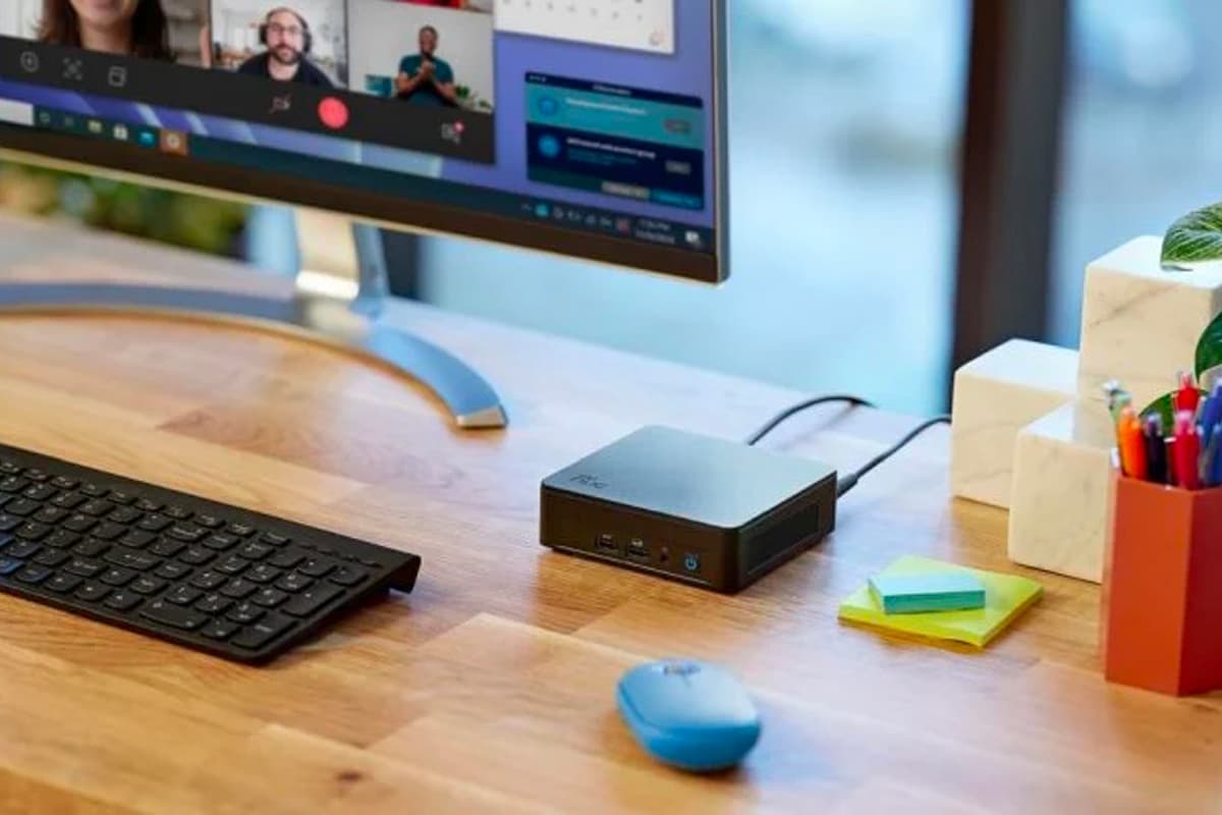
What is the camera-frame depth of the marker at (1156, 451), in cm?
168.1
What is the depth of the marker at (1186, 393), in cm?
170.5
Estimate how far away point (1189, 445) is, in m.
1.67
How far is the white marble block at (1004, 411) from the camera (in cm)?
191.8
